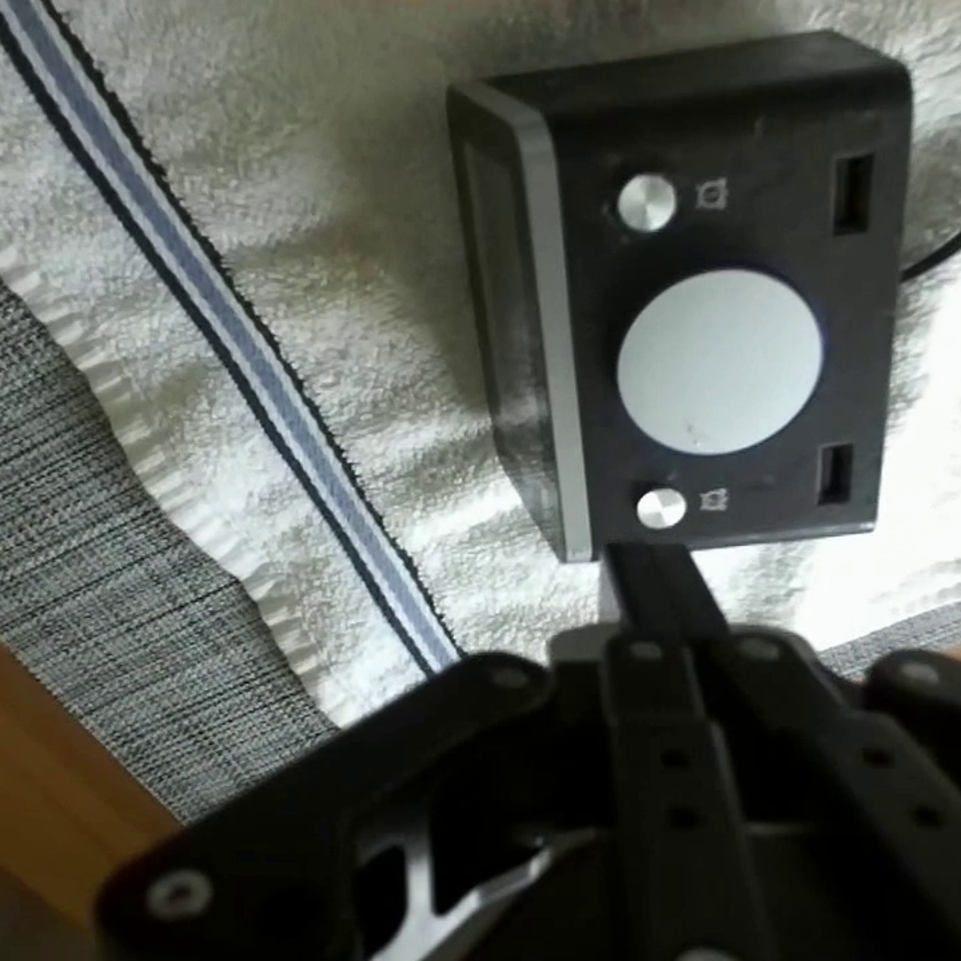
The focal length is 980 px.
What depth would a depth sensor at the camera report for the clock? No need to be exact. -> Approximately 18 centimeters.
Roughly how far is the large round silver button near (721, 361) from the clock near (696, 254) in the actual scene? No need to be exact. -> Approximately 2 centimeters.
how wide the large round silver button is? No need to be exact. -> Approximately 4 centimeters.
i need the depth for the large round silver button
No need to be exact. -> Approximately 19 centimeters.
